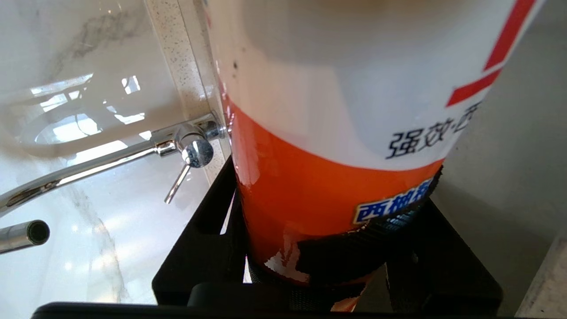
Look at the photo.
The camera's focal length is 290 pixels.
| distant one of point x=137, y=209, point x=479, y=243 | Point x=137, y=209. |
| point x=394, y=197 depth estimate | 6.8 cm. |
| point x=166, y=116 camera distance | 49.1 cm. |
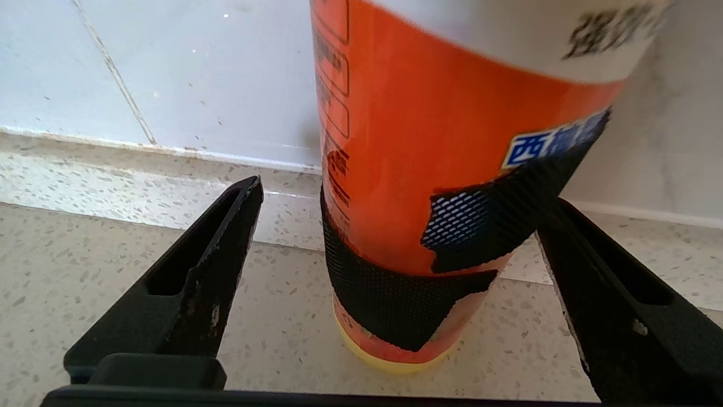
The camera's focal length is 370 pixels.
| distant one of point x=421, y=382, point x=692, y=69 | Point x=421, y=382. |
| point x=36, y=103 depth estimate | 16.2 cm. |
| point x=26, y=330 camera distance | 16.1 cm. |
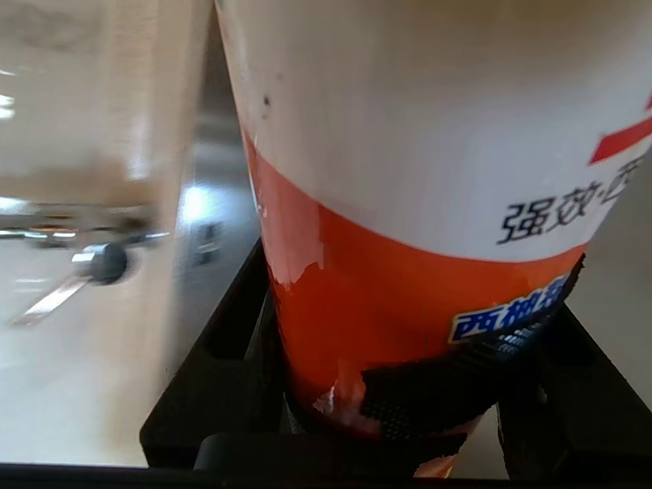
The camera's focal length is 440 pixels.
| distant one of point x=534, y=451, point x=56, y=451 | Point x=56, y=451. |
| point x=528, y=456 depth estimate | 8.5 cm. |
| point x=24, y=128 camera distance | 42.1 cm. |
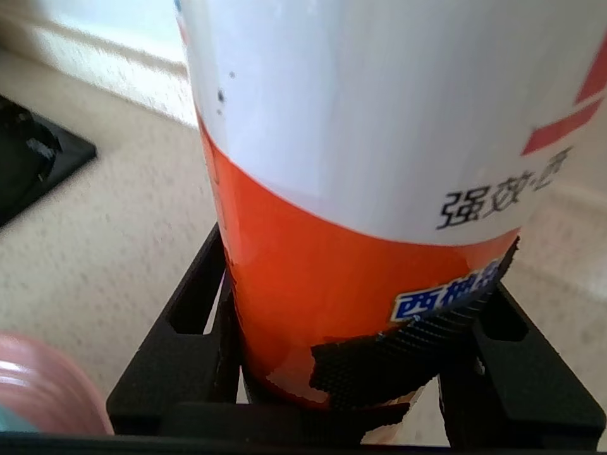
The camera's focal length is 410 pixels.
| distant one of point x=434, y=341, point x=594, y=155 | Point x=594, y=155. |
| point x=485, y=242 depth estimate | 6.1 cm. |
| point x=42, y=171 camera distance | 29.2 cm. |
